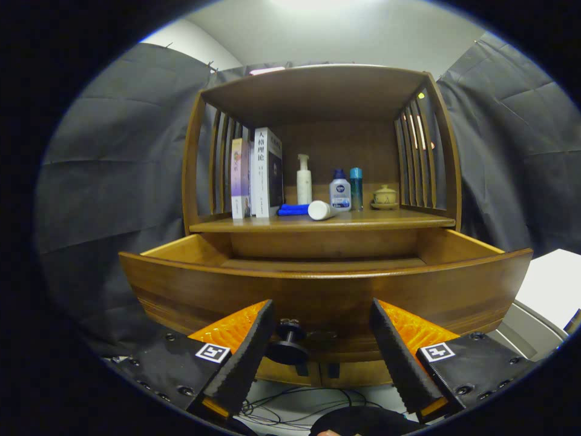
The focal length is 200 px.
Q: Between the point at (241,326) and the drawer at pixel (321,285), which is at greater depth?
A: the drawer at pixel (321,285)
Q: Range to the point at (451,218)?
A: 28.2 cm
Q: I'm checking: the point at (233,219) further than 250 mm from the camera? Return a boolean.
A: true
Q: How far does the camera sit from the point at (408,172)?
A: 49.4 cm
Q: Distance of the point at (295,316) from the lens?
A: 15.0 cm
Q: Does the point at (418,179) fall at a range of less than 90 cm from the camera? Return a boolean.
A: true
